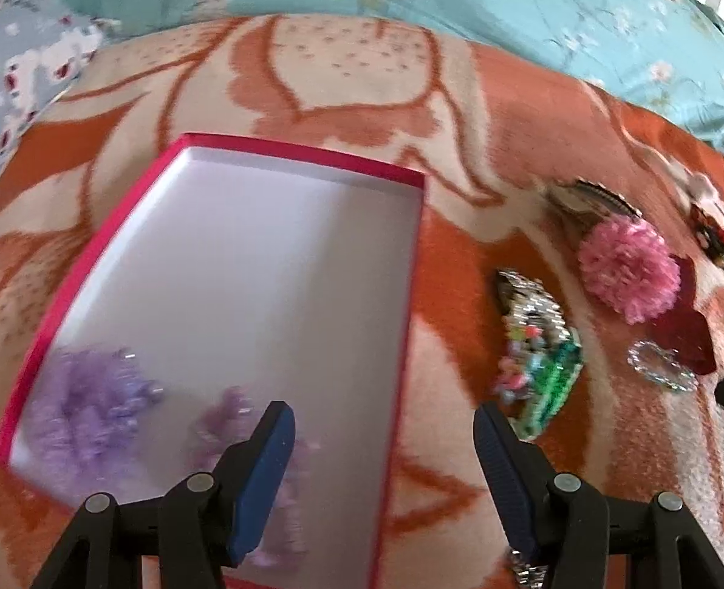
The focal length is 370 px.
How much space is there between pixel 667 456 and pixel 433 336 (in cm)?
19.2

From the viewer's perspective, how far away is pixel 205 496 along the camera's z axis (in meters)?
0.068

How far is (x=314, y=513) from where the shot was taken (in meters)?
0.156

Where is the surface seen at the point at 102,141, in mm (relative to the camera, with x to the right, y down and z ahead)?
(-262, -156, 289)

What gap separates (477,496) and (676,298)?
26.0cm

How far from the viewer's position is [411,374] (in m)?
0.215

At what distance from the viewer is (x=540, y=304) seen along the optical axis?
258mm

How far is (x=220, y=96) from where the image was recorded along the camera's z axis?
331 mm

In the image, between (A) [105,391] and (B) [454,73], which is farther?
(B) [454,73]

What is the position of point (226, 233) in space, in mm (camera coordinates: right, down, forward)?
(-96, -43, 252)

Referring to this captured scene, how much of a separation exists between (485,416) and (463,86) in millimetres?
421

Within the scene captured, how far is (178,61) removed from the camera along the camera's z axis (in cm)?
34.4

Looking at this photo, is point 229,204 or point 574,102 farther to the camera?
point 574,102

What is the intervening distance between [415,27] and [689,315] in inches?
17.19

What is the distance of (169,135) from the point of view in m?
0.304

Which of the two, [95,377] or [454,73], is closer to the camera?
[95,377]

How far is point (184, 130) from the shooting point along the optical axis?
1.011 feet
